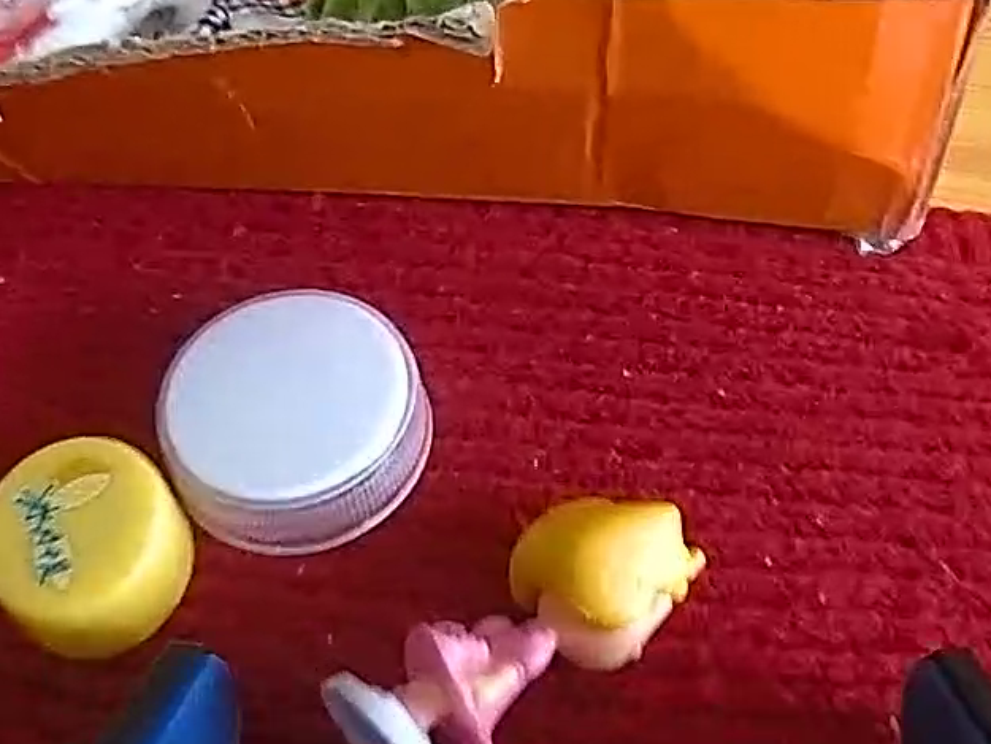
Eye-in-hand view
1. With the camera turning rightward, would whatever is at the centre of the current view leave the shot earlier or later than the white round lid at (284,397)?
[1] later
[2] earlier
1
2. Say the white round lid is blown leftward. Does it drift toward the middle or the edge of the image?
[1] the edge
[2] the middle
1
